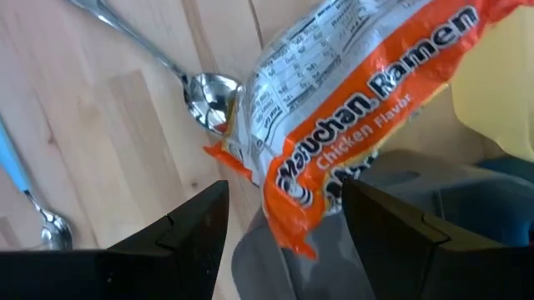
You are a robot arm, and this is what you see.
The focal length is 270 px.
- With one ping from a sonar on the camera, would it pick up the echo off the ramen packet @ x=359, y=108 after the one off the spoon @ x=204, y=95?
= no
- Moving the ramen packet @ x=359, y=108 and the spoon @ x=204, y=95 only sideways so that one eclipses the other as seen from the camera, which does the eclipsing, the ramen packet @ x=359, y=108 or the spoon @ x=204, y=95?
= the ramen packet
- With x increasing to the right across the image, is the x-coordinate of the spoon @ x=204, y=95 greater than that of the ramen packet @ x=359, y=108?
= no
- Which direction, right or left as seen in the image, should the spoon @ x=204, y=95 be nudged to get it farther from the ramen packet @ x=359, y=108?
= left
